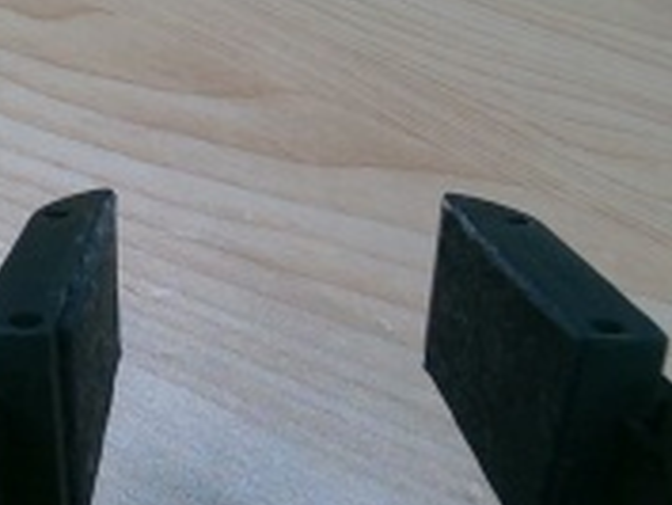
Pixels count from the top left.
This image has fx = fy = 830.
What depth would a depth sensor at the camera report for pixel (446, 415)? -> 14.9 cm.
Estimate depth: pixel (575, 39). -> 23.7 cm.
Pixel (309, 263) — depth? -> 16.3 cm.
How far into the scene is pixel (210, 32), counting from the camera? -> 20.4 cm.
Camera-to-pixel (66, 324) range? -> 7.2 cm.
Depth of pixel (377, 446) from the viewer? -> 14.2 cm.
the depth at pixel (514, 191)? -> 19.1 cm.
